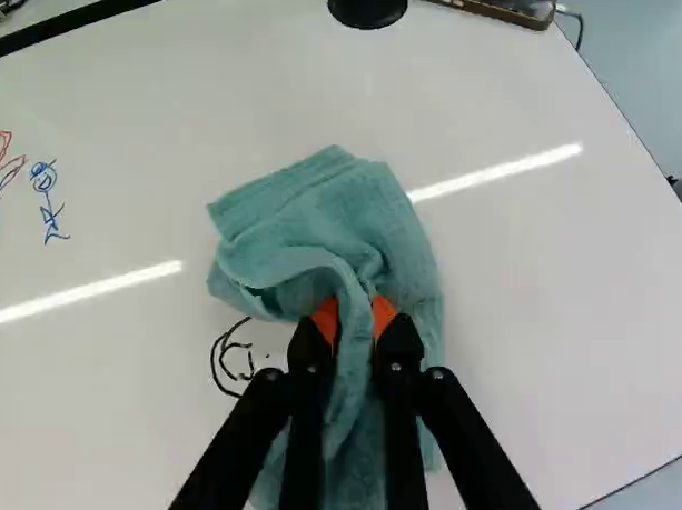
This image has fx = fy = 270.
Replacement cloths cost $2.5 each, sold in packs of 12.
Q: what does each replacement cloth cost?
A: Each replacement cloth costs $2.5.
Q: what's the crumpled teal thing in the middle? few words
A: A cloth towel
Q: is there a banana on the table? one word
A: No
Q: How far is the spot at pixel x=409, y=368 from where the picture was taken, in inches? Digits only.
A: 4.5
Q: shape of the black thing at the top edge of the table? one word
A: Round
